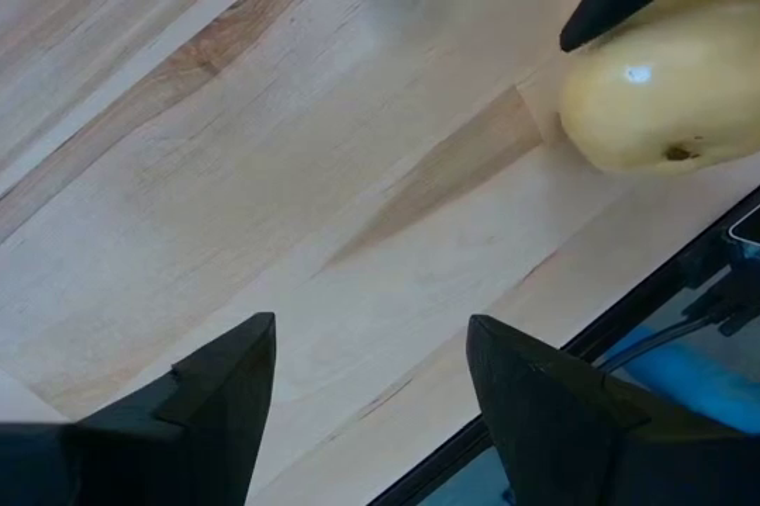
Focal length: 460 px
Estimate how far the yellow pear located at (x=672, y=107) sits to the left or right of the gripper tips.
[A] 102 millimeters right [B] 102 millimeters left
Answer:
A
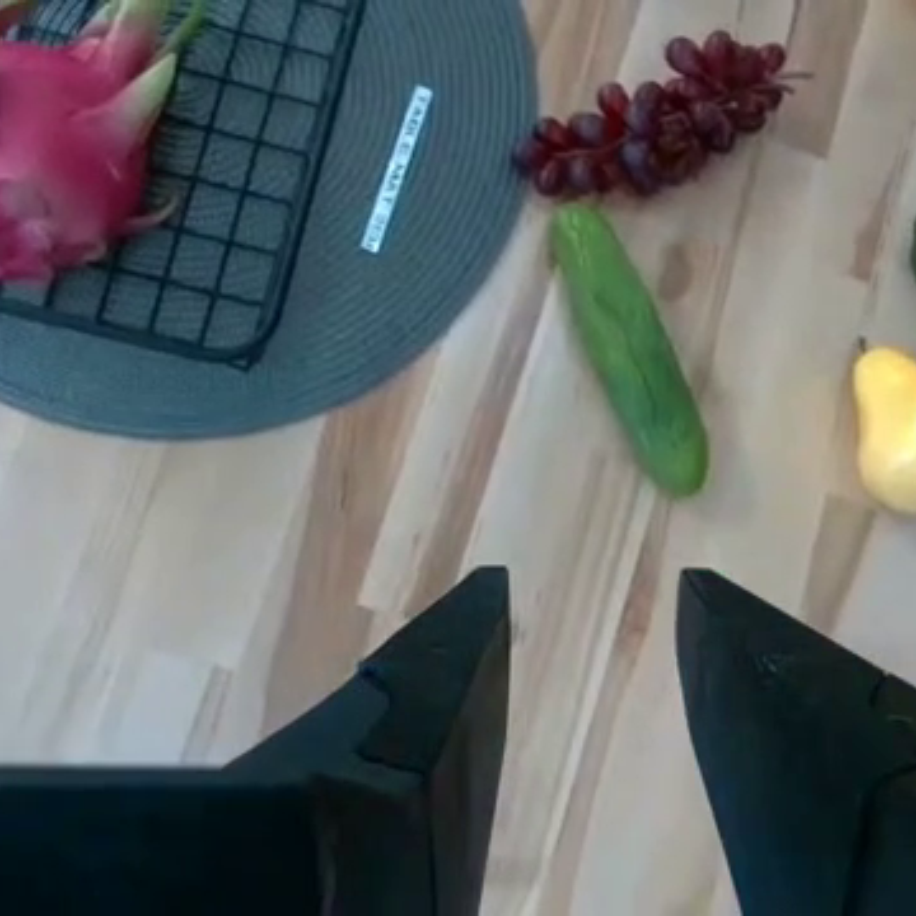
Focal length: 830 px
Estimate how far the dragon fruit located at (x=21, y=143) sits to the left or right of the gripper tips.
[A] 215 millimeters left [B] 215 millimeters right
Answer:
A
